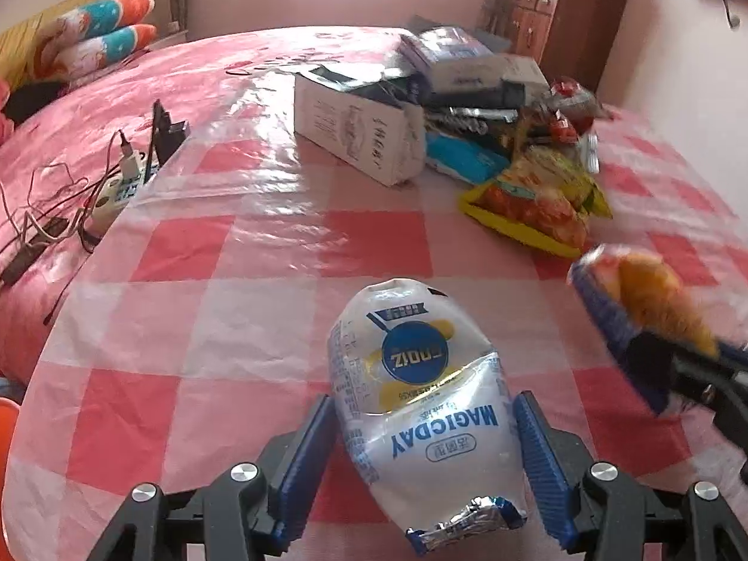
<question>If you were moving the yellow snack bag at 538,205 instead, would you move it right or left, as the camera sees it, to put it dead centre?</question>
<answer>left</answer>
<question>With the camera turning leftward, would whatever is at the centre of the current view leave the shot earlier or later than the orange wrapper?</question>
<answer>later</answer>
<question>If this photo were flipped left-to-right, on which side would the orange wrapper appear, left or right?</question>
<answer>left</answer>
